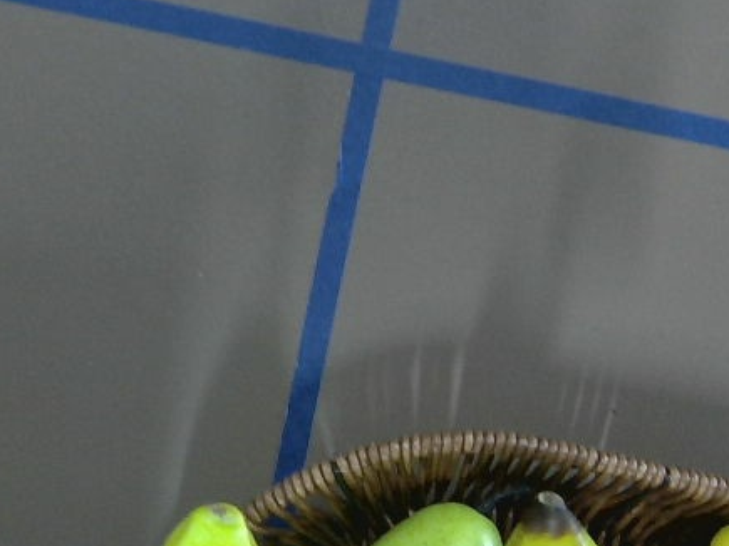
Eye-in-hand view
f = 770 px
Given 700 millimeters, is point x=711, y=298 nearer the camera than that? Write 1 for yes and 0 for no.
1
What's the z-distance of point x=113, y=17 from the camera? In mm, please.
About 259 millimeters.
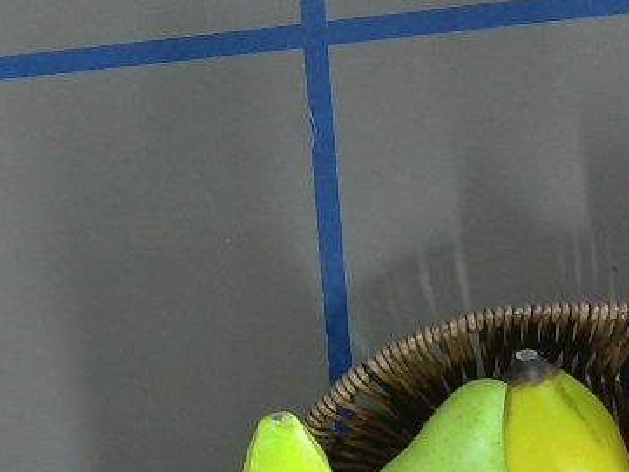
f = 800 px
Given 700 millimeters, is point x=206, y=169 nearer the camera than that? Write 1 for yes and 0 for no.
1
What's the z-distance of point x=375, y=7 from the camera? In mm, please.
About 329 millimeters.
